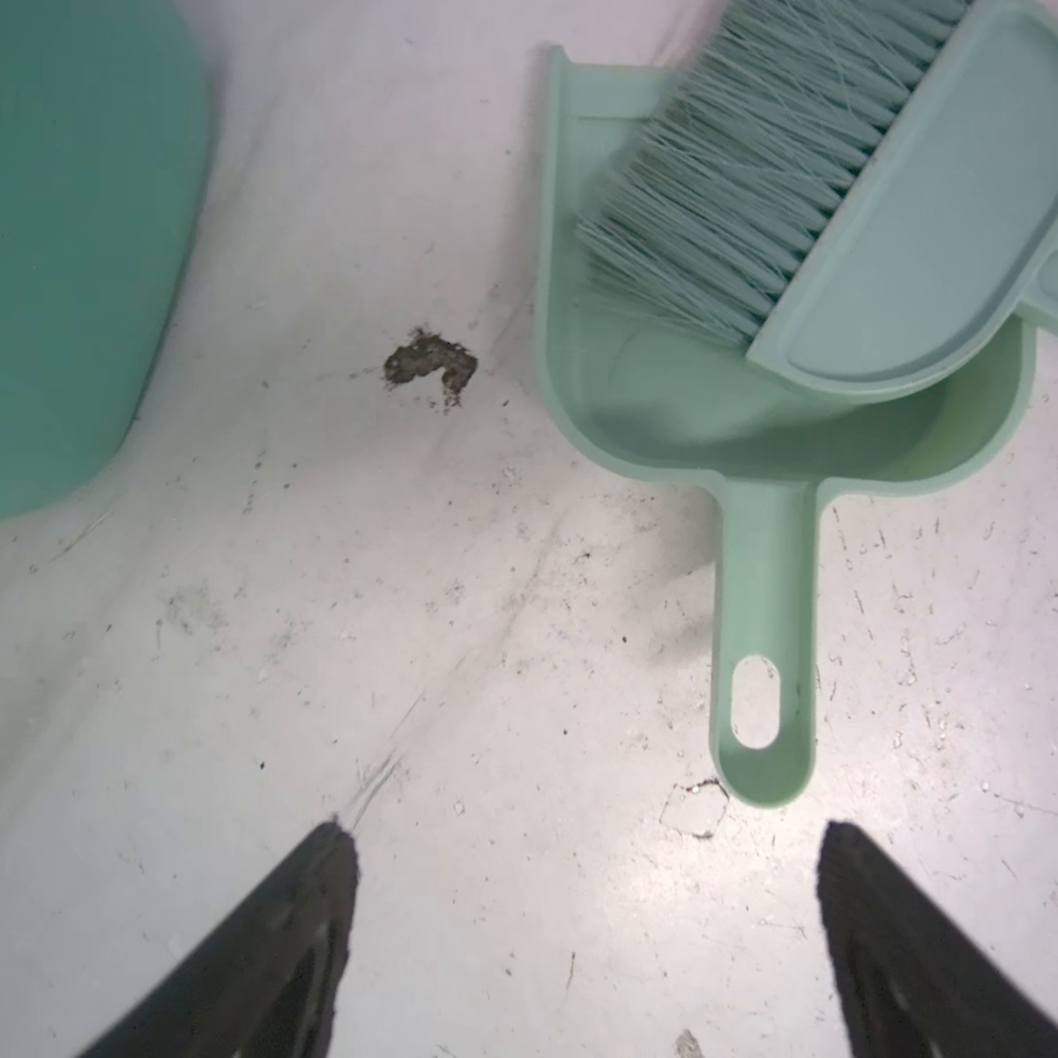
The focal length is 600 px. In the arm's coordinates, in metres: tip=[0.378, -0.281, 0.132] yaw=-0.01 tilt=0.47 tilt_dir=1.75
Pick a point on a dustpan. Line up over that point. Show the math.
Dustpan: at (678, 432)
Where the gripper would land: (617, 680)
Error right in the image ≈ 0.021 m
Error up in the image ≈ 0.079 m
Image right, in the arm's axes = (cos(yaw), sin(yaw)) = (cos(-0.01), sin(-0.01)) = (1.000, -0.010)
Image up, in the arm's axes = (-sin(yaw), cos(yaw)) = (0.010, 1.000)
Move = error right × image right + error up × image up = 0.021 × (1.000, -0.010) + 0.079 × (0.010, 1.000) = (0.022, 0.079) m
Target = tip + move = (0.378, -0.281) + (0.022, 0.079) = (0.400, -0.202) m
Length of the move = √(0.022² + 0.079²) = 0.082 m
Lined up already (within 0.02 m)? 0.082 ≥ 0.02, so no
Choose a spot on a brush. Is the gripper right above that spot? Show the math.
Brush: at (944, 212)
Where the gripper would land: (617, 680)
Error right in the image ≈ 0.095 m
Error up in the image ≈ 0.133 m
Image right, in the arm's axes = (cos(yaw), sin(yaw)) = (cos(-0.01), sin(-0.01)) = (1.000, -0.010)
Image up, in the arm's axes = (-sin(yaw), cos(yaw)) = (0.010, 1.000)
Move = error right × image right + error up × image up = 0.095 × (1.000, -0.010) + 0.133 × (0.010, 1.000) = (0.096, 0.132) m
Target = tip + move = (0.378, -0.281) + (0.096, 0.132) = (0.474, -0.149) m
Length of the move = √(0.096² + 0.132²) = 0.163 m
Lined up (within 0.02 m)? 0.163 ≥ 0.02, so no
